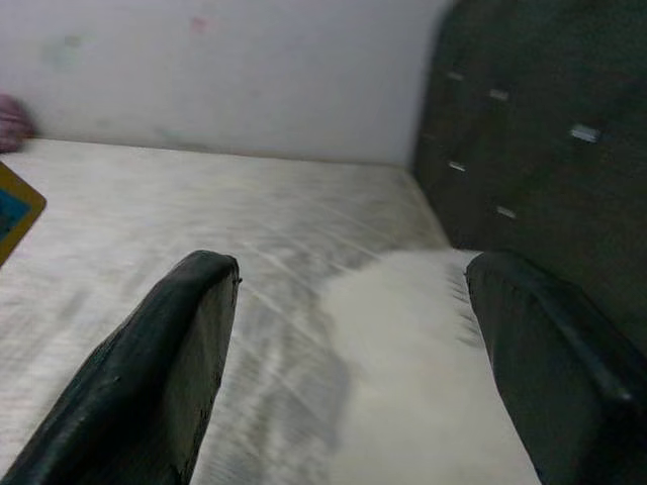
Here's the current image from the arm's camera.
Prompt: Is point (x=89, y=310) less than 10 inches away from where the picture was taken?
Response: nope

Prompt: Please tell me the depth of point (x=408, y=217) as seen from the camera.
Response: The distance between the camera and point (x=408, y=217) comes out to 41.2 inches.

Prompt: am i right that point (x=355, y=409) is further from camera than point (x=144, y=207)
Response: nope

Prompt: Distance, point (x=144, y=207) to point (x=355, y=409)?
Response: Straight-line distance, point (x=144, y=207) to point (x=355, y=409): 30.4 inches.

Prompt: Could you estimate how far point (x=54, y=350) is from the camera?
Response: The z-distance from the camera to point (x=54, y=350) is 23.4 inches.

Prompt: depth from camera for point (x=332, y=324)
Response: Point (x=332, y=324) has a depth from the camera of 22.6 inches.

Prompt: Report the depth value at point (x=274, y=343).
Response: Point (x=274, y=343) is at a depth of 25.5 inches.

